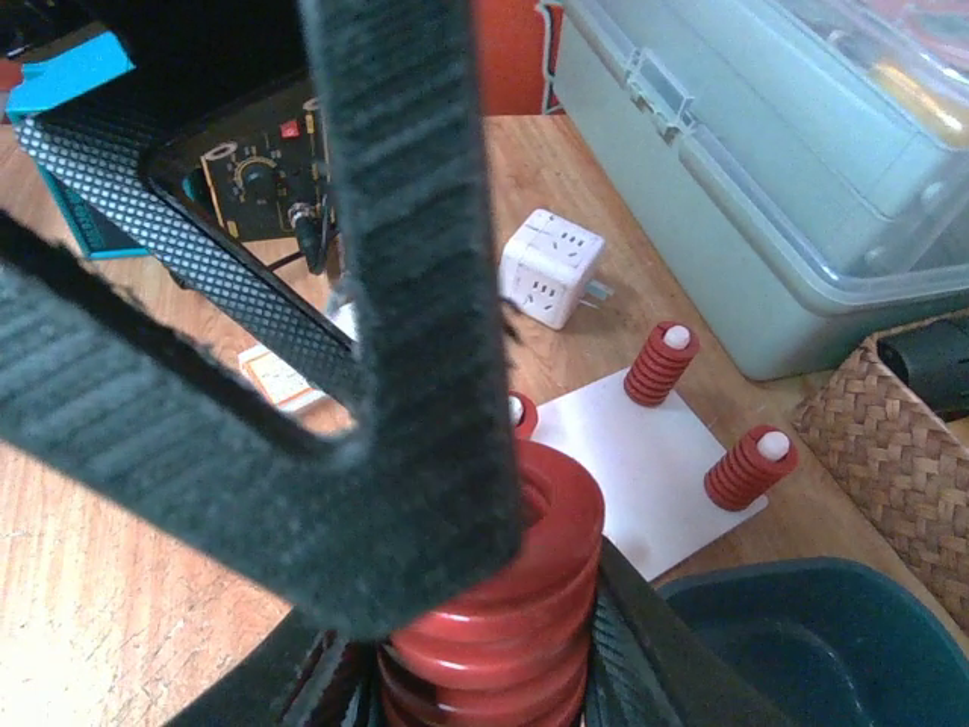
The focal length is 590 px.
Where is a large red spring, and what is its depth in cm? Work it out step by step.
Position in the image: (660, 362)
Edges: (640, 350), (679, 377)
Apparent size = √((679 - 640)² + (377 - 350)²) = 47 px
Real size ≈ 2.8 cm
Distance = focal length · real size / apparent size = 590 · 2.8 / 47 = 35.1 cm
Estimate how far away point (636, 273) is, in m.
0.487
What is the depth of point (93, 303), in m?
0.037
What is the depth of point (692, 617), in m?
0.297
